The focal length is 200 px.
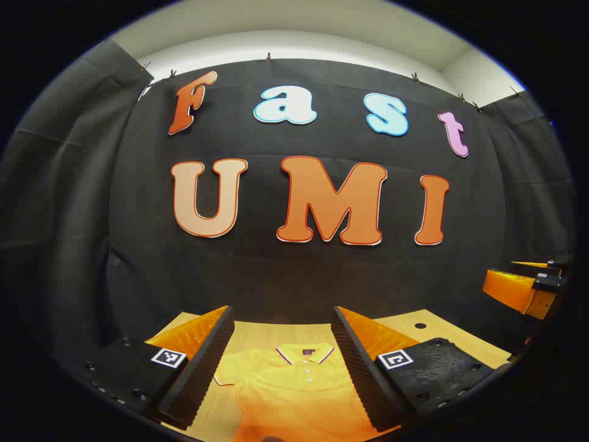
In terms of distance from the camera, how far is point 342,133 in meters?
0.609

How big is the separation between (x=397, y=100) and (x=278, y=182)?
0.637m

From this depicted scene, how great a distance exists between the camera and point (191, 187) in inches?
23.68

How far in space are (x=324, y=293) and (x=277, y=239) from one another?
27.8 centimetres

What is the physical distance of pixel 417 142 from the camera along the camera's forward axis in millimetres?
585

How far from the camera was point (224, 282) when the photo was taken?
0.626m

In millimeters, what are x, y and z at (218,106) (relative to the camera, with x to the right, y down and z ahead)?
(-283, -505, 596)

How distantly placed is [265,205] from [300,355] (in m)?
0.536

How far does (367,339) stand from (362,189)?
22.77 inches

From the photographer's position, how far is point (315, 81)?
1.974 feet

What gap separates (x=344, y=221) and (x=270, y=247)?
0.258 metres

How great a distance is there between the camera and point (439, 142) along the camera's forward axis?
577 millimetres

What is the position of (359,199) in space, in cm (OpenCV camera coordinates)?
(21.0, -8.0, 60.8)

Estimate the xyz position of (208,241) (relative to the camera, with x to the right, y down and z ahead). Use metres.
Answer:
(-0.290, 0.079, 0.619)

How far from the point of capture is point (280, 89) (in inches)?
23.58

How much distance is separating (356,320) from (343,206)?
1.715ft

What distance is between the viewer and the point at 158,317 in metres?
0.551

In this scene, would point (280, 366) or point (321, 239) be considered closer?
point (280, 366)

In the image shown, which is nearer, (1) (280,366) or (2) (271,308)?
(1) (280,366)

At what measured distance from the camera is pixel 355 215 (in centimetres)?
61.2

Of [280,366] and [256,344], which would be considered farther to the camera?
[256,344]
